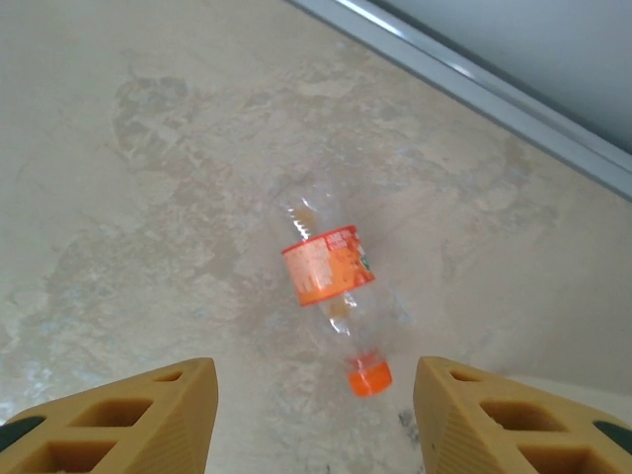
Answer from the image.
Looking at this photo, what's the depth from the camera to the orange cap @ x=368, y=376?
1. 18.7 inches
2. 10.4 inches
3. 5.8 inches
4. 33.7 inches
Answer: 2.
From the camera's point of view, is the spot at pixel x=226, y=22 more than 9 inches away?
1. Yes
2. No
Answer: 1.
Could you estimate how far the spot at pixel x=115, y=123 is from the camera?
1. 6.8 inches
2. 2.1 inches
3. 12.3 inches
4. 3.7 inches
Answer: 3.
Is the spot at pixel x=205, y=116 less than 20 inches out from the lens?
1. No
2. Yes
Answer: 2.
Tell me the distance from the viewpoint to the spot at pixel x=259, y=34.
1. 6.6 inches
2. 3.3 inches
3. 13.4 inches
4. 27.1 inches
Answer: 3.
